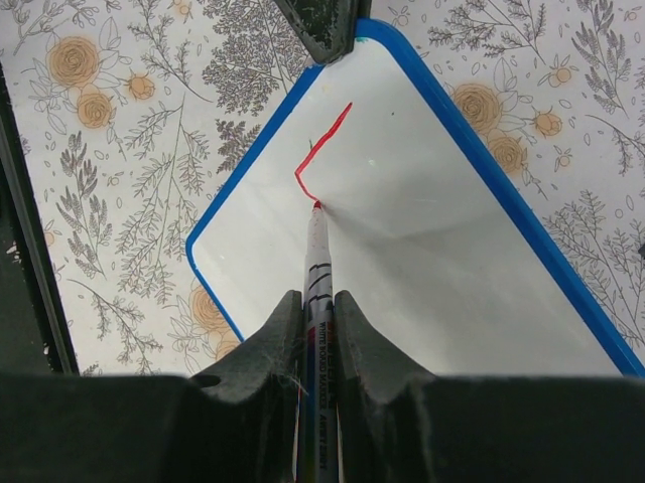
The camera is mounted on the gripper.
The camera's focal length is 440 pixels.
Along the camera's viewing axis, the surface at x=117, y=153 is 32.6 cm out.
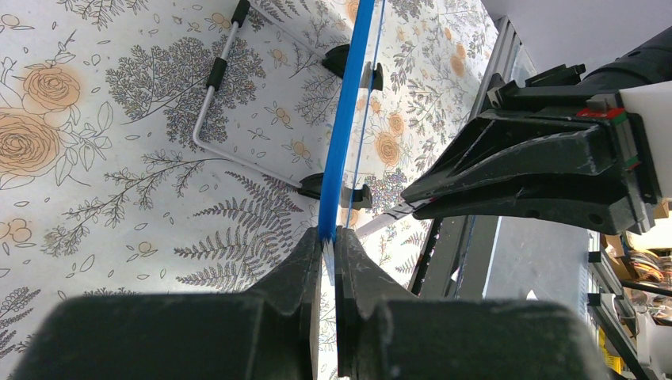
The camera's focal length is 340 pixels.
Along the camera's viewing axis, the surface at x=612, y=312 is 76.7 cm out.
